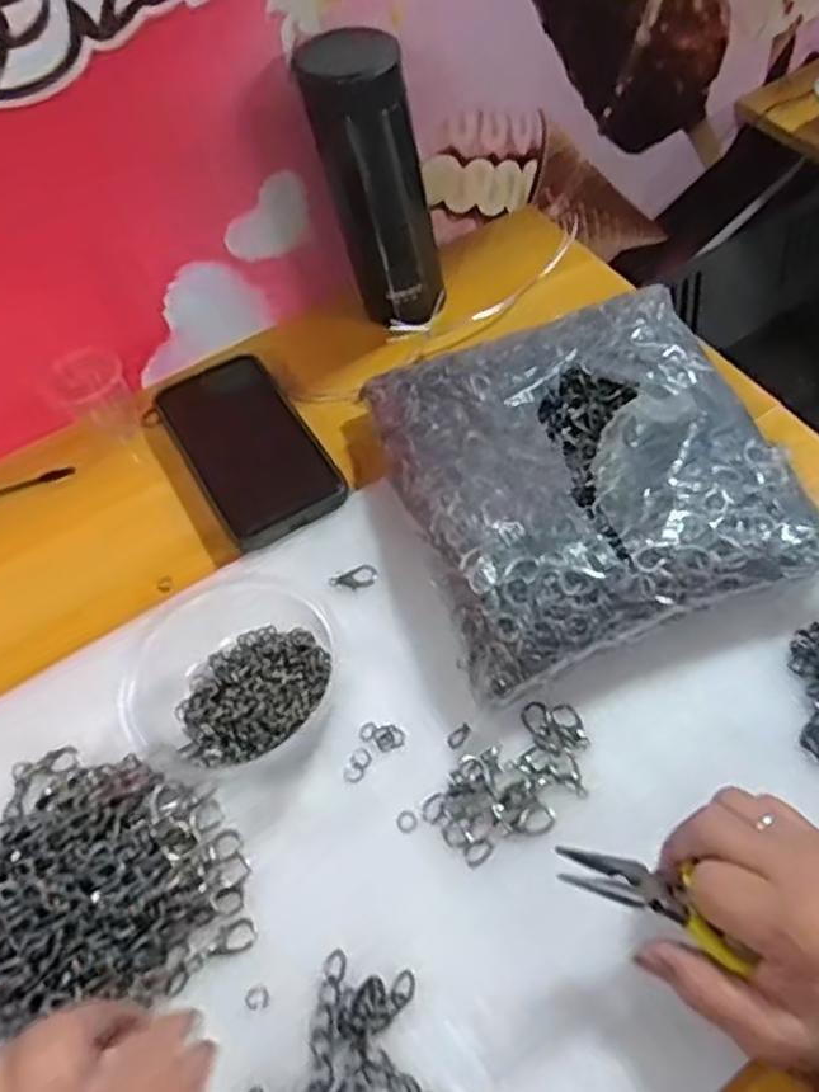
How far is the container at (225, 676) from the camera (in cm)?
49.4
